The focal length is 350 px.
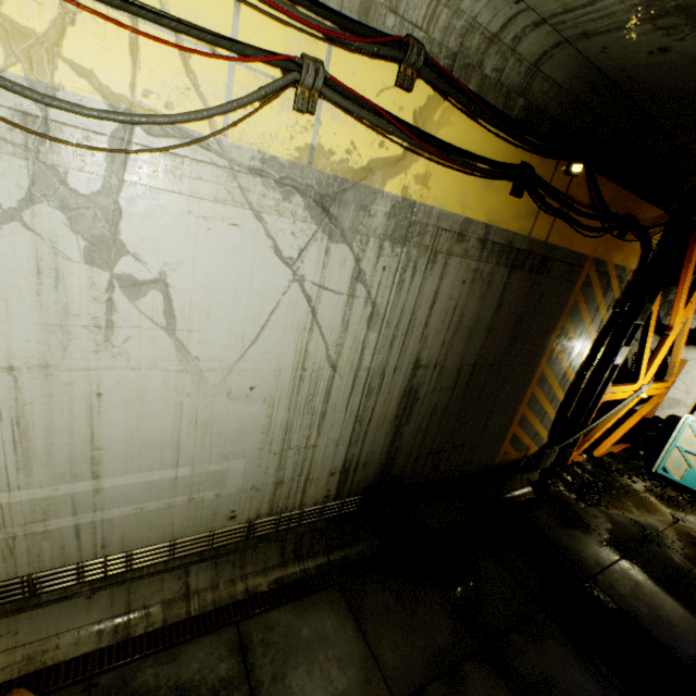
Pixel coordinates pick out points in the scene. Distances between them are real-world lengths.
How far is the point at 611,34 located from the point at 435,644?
7.24 meters

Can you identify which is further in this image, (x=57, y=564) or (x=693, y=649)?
(x=693, y=649)

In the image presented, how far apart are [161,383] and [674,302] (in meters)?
11.6

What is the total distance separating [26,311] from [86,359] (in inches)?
21.5

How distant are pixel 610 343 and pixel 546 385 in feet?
8.18

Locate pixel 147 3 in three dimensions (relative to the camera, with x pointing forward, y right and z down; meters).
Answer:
(2.33, -1.34, -2.30)

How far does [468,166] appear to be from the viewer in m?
3.97

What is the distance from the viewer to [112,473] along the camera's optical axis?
355 cm

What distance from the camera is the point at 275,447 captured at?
174 inches

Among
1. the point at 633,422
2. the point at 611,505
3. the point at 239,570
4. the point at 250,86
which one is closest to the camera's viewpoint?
the point at 250,86

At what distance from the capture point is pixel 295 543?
534cm

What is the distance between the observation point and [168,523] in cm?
412

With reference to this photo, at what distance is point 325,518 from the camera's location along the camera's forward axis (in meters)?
5.43

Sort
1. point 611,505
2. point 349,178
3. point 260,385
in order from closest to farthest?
point 349,178, point 260,385, point 611,505

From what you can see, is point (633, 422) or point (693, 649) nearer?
point (693, 649)

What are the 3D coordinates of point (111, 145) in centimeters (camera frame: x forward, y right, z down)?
(253, -172, -148)

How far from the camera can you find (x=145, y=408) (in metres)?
3.43

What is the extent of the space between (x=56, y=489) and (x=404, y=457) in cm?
450

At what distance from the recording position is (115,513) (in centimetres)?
375

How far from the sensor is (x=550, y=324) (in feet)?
20.5

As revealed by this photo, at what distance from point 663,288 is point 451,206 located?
1129 cm

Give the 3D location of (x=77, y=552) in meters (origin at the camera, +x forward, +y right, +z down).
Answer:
(3.73, -2.90, 2.20)

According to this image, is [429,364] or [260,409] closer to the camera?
[260,409]
